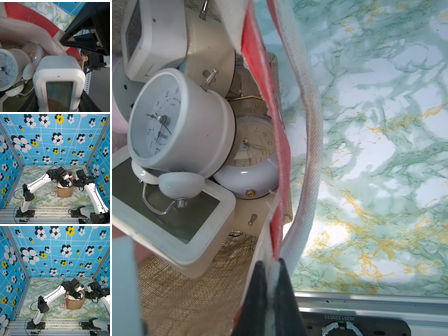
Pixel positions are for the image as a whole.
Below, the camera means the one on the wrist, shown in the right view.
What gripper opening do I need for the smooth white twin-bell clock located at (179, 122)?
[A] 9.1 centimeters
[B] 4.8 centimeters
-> A
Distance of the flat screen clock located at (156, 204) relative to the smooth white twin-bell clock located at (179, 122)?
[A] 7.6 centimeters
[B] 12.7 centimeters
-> A
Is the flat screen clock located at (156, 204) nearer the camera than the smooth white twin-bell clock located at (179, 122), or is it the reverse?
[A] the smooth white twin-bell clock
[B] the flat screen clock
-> A
